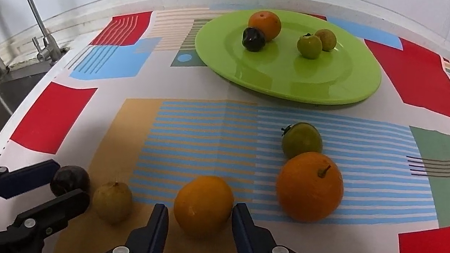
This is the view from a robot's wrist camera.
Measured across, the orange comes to 1.4in.
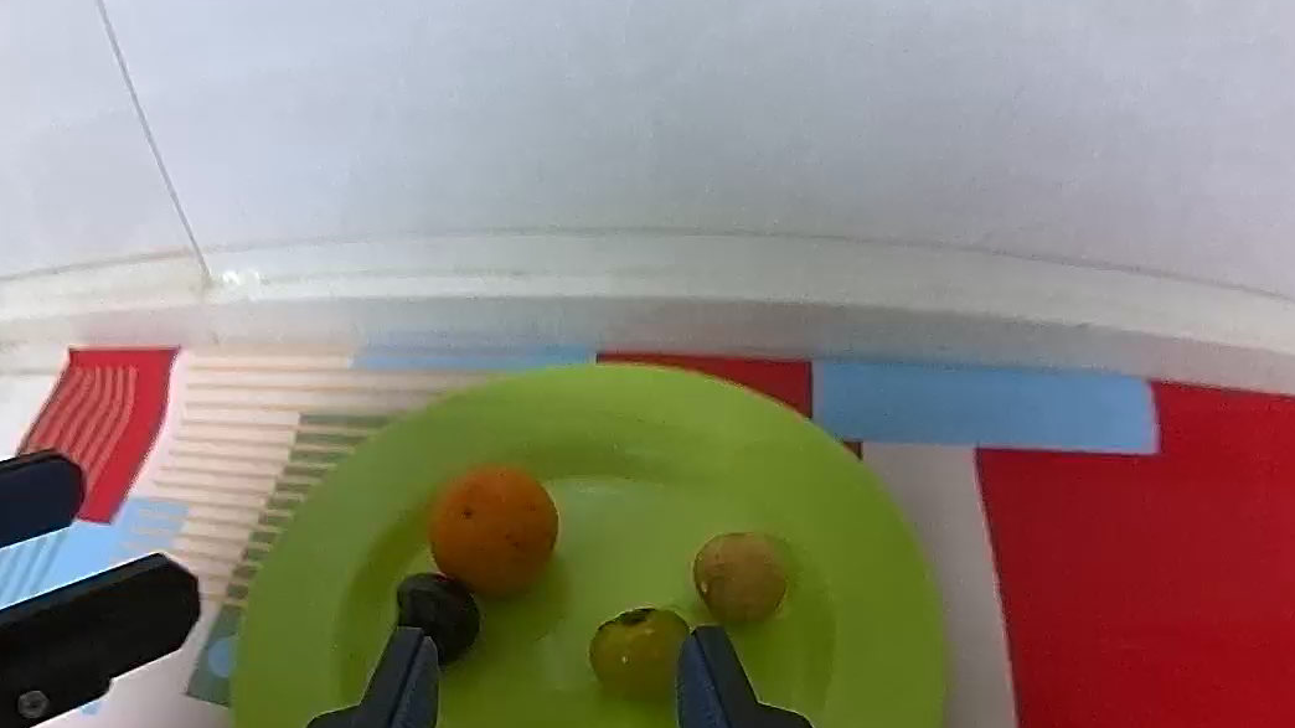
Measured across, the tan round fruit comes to 1.1in.
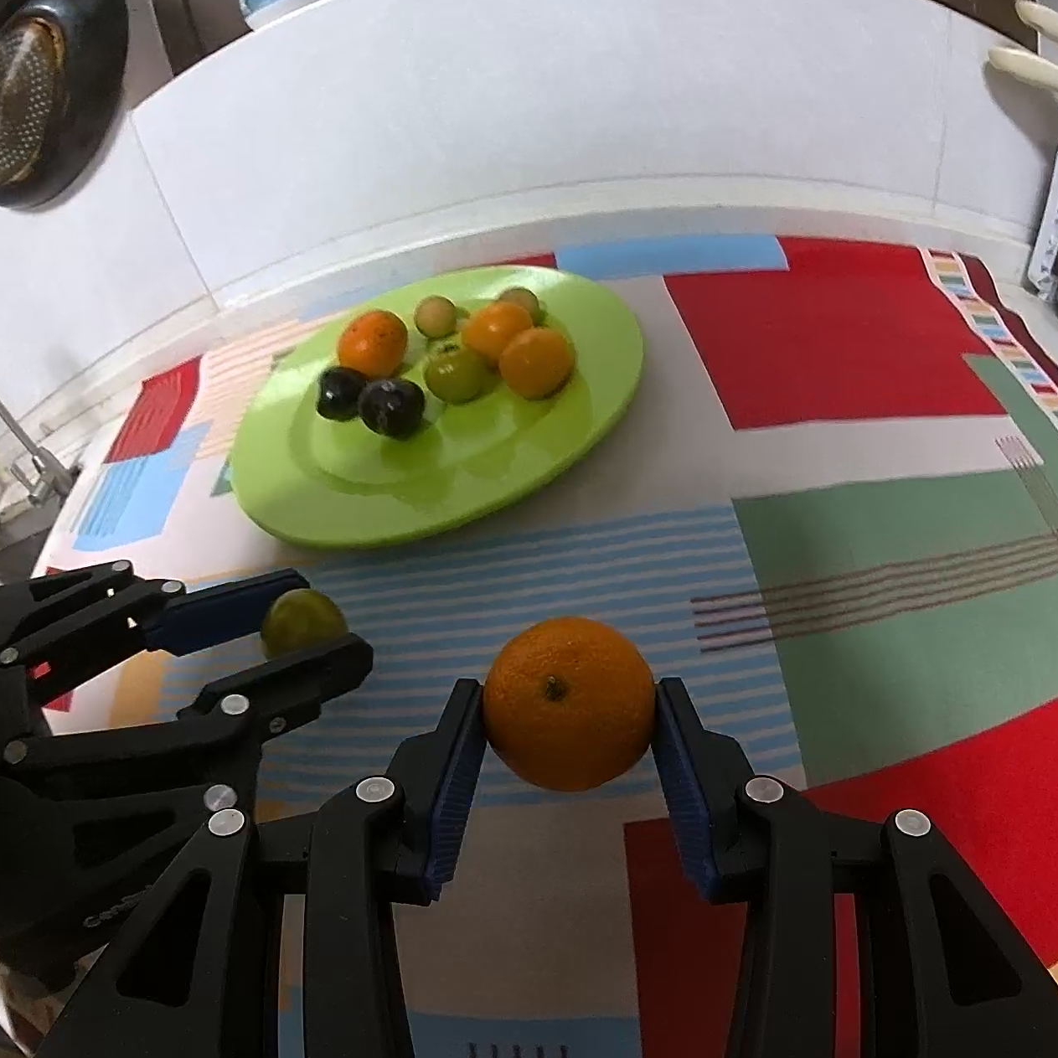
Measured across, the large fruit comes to 1.4in.
